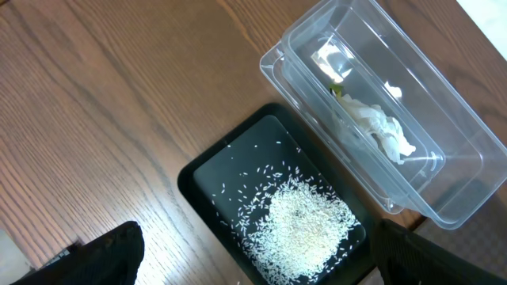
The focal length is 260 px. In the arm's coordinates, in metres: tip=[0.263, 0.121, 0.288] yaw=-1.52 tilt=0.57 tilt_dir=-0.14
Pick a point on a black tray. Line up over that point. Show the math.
Black tray: at (268, 141)
Spot straight below the gripper: (230, 186)
Error right in the image ~ 0.057 m
Error up in the image ~ 0.069 m
Image right, in the arm's axes = (cos(yaw), sin(yaw)) = (cos(-1.52), sin(-1.52)) = (0.051, -0.999)
Image up, in the arm's axes = (-sin(yaw), cos(yaw)) = (0.999, 0.051)
Move = error right * image right + error up * image up = 0.057 * (0.051, -0.999) + 0.069 * (0.999, 0.051) = (0.072, -0.053) m
Target = tip + move = (0.263, 0.121) + (0.072, -0.053) = (0.335, 0.068) m
Distance to move = sqrt(0.072**2 + (-0.053)**2) = 0.089 m
Lined up before the move (within 0.02 m)? 0.089 >= 0.02, so no
